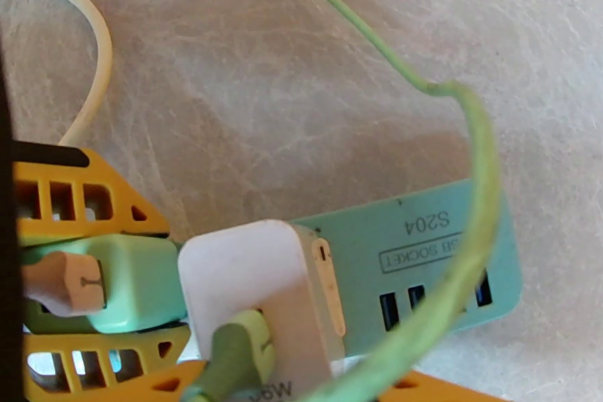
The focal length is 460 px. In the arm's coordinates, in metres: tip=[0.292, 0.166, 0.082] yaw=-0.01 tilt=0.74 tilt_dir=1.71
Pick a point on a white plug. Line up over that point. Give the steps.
White plug: pixel (260, 266)
Going straight down, the gripper lands at: (284, 366)
Error right in the image ≈ -0.004 m
Error up in the image ≈ 0.022 m
Image right, in the arm's axes = (cos(yaw), sin(yaw)) = (cos(-0.01), sin(-0.01)) = (1.000, -0.010)
Image up, in the arm's axes = (-sin(yaw), cos(yaw)) = (0.010, 1.000)
Move = error right × image right + error up × image up = -0.004 × (1.000, -0.010) + 0.022 × (0.010, 1.000) = (-0.004, 0.022) m
Goal = tip + move = (0.292, 0.166) + (-0.004, 0.022) = (0.288, 0.188) m
Length of the move = √((-0.004)² + 0.022²) = 0.022 m
Lined up before moving (within 0.02 m)? 0.022 ≥ 0.02, so no
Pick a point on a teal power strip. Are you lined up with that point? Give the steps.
Teal power strip: pixel (391, 249)
Going straight down, the gripper lands at: (284, 366)
Error right in the image ≈ 0.028 m
Error up in the image ≈ 0.025 m
Image right, in the arm's axes = (cos(yaw), sin(yaw)) = (cos(-0.01), sin(-0.01)) = (1.000, -0.010)
Image up, in the arm's axes = (-sin(yaw), cos(yaw)) = (0.010, 1.000)
Move = error right × image right + error up × image up = 0.028 × (1.000, -0.010) + 0.025 × (0.010, 1.000) = (0.028, 0.025) m
Goal = tip + move = (0.292, 0.166) + (0.028, 0.025) = (0.320, 0.191) m
Length of the move = √(0.028² + 0.025²) = 0.038 m
Lined up (within 0.02 m)? 0.038 ≥ 0.02, so no
